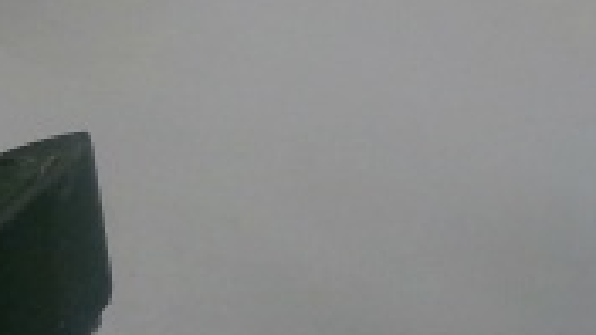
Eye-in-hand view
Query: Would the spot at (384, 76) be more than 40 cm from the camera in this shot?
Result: No
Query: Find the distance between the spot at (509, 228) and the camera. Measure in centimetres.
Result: Approximately 15.6 cm
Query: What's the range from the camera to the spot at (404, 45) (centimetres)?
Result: Approximately 20.3 cm
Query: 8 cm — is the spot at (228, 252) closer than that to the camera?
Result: No
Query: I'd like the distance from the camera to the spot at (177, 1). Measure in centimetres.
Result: Approximately 22.4 cm
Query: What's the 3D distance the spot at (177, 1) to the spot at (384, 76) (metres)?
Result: Approximately 0.070 m
